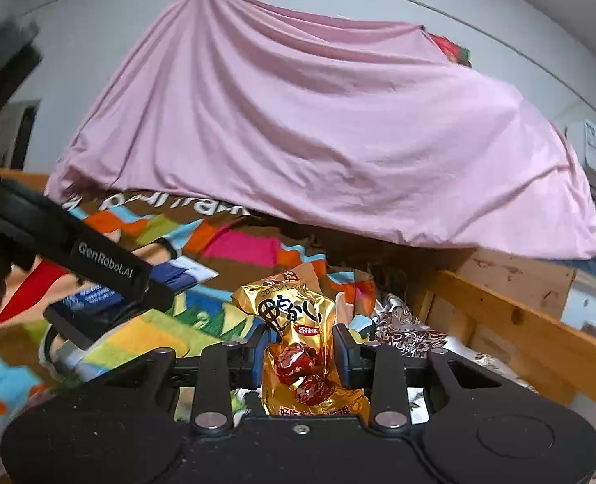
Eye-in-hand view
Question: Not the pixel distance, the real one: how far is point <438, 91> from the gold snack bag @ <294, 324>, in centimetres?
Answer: 68.6 centimetres

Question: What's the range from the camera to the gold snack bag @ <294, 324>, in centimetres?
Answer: 13.4 centimetres

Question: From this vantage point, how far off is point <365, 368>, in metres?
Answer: 0.095 metres

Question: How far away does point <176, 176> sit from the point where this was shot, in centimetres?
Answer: 71.4 centimetres

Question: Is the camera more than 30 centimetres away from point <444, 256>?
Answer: yes

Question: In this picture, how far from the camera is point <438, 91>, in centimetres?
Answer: 59.6 centimetres

